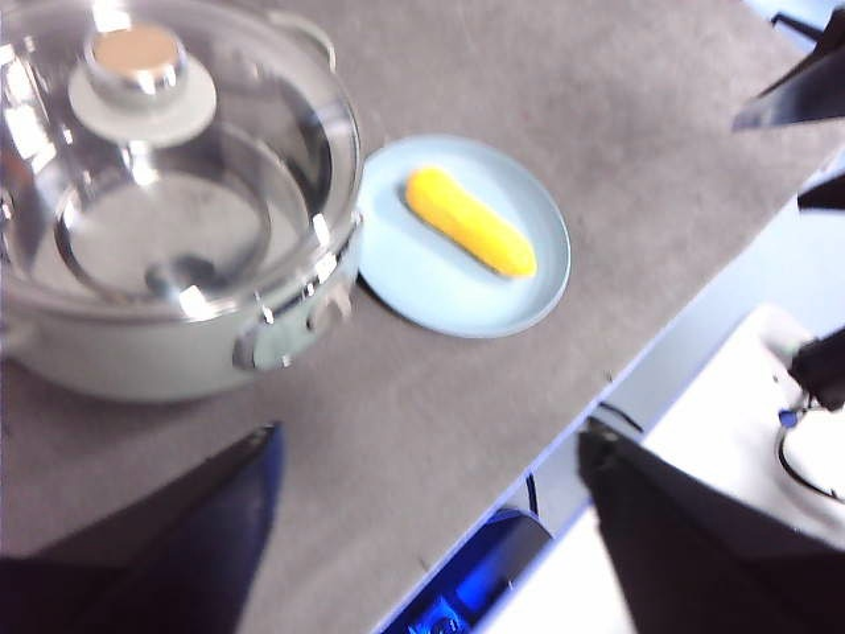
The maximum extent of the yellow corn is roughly 5.2 inches.
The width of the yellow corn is 1.6 inches.
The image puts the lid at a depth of 12.2 inches.
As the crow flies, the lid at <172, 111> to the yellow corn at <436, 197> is 9.2 inches.
